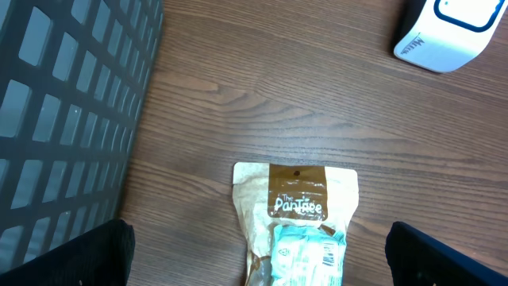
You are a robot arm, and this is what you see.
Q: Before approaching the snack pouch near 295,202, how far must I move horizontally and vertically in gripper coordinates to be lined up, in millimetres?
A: 47 mm to the right, 118 mm down
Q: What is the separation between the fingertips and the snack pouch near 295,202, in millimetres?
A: approx. 209 mm
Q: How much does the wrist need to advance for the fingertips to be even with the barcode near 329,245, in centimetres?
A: approx. 12.6 cm
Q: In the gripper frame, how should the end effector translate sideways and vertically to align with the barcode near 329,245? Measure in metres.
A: 0.079 m to the right, 0.144 m down
